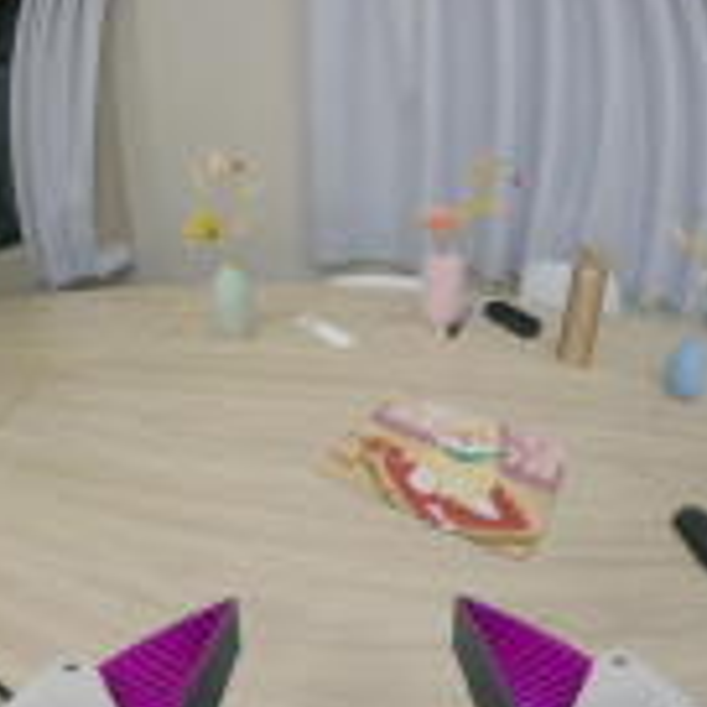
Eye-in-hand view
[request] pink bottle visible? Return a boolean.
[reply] True
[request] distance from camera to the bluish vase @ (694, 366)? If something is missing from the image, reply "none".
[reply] About 62.0 cm
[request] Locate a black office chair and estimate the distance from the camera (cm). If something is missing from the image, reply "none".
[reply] none
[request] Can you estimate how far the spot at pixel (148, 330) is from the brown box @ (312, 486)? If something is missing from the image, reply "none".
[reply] none
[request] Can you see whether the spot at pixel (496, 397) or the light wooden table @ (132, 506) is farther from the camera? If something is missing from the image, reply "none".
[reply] The spot at pixel (496, 397)
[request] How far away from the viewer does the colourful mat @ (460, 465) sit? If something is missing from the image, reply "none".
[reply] About 51.5 cm
